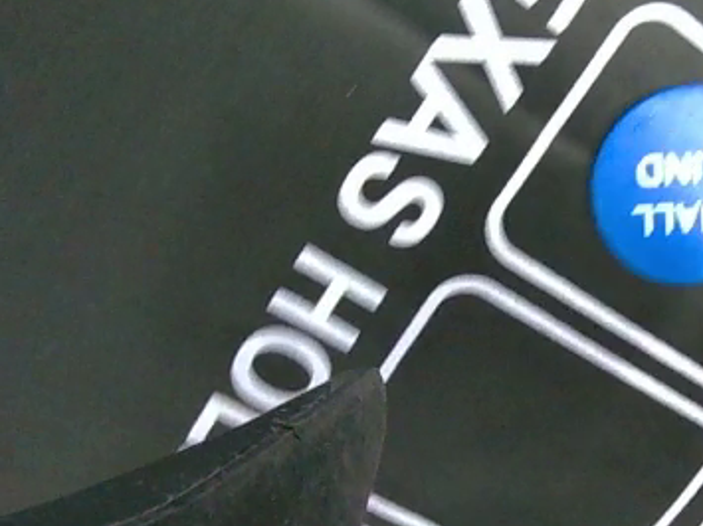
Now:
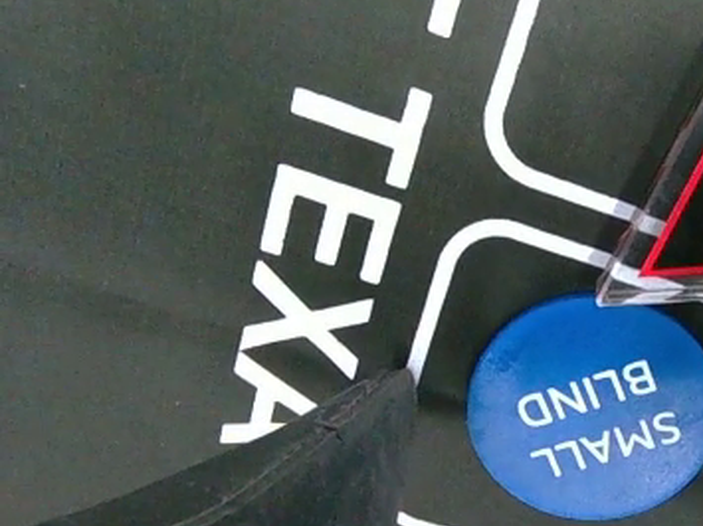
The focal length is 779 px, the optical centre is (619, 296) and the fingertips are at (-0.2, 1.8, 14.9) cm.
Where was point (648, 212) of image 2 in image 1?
out of view
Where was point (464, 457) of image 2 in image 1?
[579, 200]
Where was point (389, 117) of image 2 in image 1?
out of view
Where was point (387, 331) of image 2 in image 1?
[553, 74]
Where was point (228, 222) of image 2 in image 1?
out of view
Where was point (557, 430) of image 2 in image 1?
[660, 194]
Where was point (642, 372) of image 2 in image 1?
out of view
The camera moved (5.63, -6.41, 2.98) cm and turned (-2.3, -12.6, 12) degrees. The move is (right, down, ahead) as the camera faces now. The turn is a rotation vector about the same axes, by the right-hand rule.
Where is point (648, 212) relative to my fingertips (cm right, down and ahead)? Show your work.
Match in image 1: out of view, so can't triangulate
Depth ≈ 13.3 cm
Right of the camera = (x - centre x) · depth / focal length = (648 - 619) · 13.3 / 779 = 0.5 cm
Down from the camera = (y - centre y) · depth / focal length = (212 - 296) · 13.3 / 779 = -1.4 cm
From the fingertips = (right, down, depth) - fingertips = (0.5, -1.4, 13.3) - (-0.2, 1.8, 14.9) = (0.7, -3.2, -1.6) cm
Is that point where the fingertips would close? no
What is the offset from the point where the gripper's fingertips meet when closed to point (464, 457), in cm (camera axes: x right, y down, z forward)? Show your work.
Match in image 1: (579, 200)
Lens distortion: small
Corrected for the turn = (579, 200) rotated by (2.3, 12.6, -12) degrees = (728, 160)
Disparity in y = 160 - 457 = -297 px
Pixels from centre = 160 - 296 = -136 px
Depth = (focal length · move down - pixels from centre · move ahead) / disparity = (779 · (-6.41) - (-136) · 2.98) / (-297) = (-4993.39 - (-405.28)) / (-297) = -4588.11 / (-297) = 15.4 cm
Right of the camera = (x - centre x) · depth / focal length = (464 - 619) · 15.4 / 779 = -3.1 cm
Down from the camera = (y - centre y) · depth / focal length = (457 - 296) · 15.4 / 779 = 3.2 cm
From the fingertips = (right, down, depth) - fingertips = (-3.1, 3.2, 15.4) - (-0.2, 1.8, 14.9) = (-2.9, 1.4, 0.5) cm
Is that point where the fingertips would close? maybe
